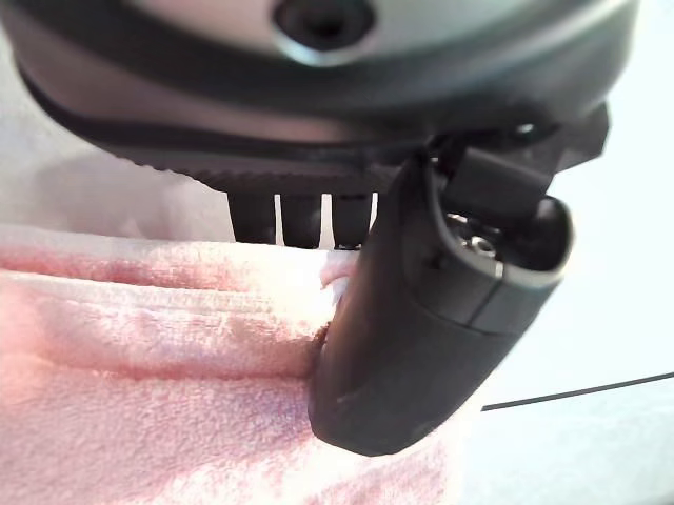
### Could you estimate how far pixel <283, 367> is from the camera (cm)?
9.4 cm.

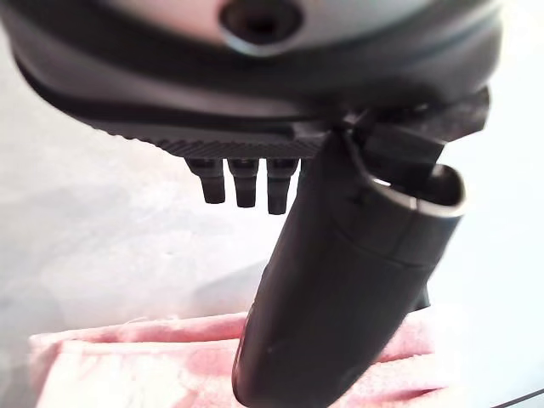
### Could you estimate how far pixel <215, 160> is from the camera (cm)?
11.9 cm.

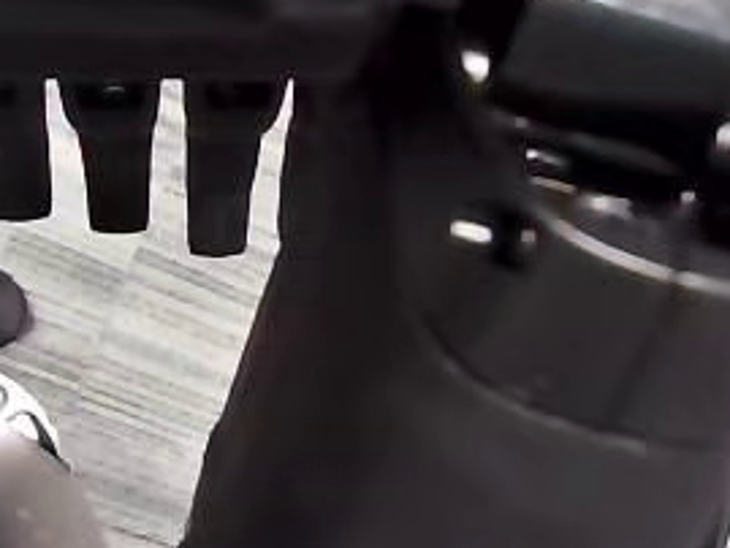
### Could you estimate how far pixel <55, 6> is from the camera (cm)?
5.8 cm.

